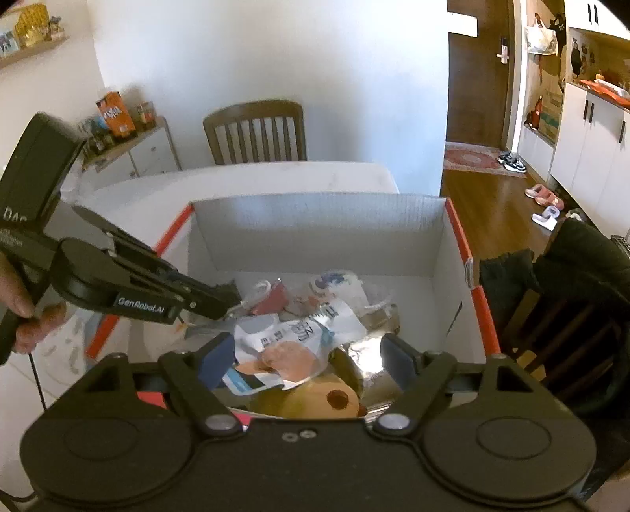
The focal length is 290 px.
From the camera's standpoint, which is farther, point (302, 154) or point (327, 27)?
point (302, 154)

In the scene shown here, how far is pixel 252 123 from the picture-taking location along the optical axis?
1.172 m

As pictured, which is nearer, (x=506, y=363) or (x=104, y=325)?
(x=506, y=363)

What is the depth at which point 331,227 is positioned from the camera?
0.312 m

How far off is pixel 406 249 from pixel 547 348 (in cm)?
43.4

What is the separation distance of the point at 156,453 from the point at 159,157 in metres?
1.464

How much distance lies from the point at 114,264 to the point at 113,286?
0.023m

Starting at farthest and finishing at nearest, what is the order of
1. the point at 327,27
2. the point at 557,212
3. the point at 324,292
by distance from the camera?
the point at 557,212 → the point at 327,27 → the point at 324,292

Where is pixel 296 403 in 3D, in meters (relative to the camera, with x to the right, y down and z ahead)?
(-0.008, 0.084, 0.170)

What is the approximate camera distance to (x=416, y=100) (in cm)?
100.2

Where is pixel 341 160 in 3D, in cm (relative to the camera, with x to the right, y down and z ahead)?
(14.8, -48.8, 125.6)

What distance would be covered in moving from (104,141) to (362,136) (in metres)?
1.200

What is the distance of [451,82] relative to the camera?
206.4 cm

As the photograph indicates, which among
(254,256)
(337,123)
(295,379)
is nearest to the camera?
(295,379)

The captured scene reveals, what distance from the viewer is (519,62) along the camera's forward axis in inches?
63.92

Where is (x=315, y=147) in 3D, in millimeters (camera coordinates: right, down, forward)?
(27, -540, 1236)

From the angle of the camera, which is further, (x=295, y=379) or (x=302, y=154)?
(x=302, y=154)

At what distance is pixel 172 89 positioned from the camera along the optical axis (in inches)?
42.75

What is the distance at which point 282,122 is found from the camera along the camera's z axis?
1.150m

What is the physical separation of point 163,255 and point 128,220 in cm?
38.5

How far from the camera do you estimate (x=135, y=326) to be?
0.218 metres

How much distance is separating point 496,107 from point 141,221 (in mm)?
3085

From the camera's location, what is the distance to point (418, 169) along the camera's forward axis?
1220 millimetres
